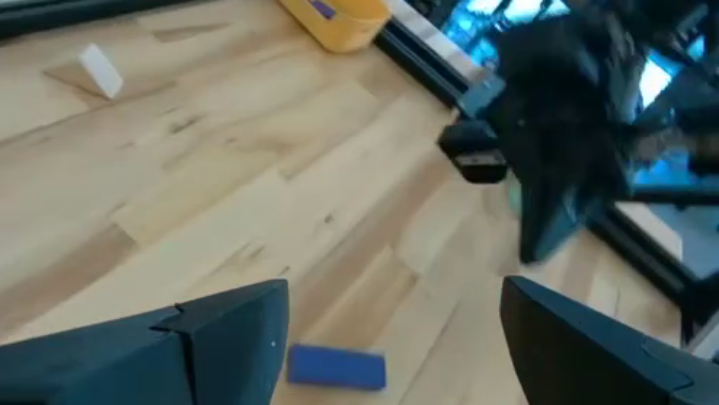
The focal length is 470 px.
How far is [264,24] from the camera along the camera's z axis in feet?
1.954

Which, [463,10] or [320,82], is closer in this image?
[320,82]

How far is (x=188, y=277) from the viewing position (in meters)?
0.347

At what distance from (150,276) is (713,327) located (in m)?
0.645

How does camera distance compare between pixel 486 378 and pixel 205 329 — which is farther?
pixel 486 378

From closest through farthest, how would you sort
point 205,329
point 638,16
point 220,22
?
point 205,329 → point 638,16 → point 220,22

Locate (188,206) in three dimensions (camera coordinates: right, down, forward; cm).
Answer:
(-14.0, 0.3, 38.4)

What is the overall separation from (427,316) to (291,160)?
20.0 cm

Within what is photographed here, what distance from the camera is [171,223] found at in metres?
0.367

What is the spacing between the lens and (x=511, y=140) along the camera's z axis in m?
0.304

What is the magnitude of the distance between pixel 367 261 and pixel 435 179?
0.173 meters

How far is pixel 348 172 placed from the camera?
0.502 m

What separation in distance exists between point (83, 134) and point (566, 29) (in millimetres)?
358

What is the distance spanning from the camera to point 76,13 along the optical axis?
44.2 centimetres

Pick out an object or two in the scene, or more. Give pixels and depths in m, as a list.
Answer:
- blue block (335,367): 0.343 m

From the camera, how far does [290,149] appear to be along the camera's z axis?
48.2cm

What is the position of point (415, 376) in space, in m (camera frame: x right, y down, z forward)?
(0.046, 0.145, 0.388)

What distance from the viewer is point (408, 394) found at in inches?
14.71
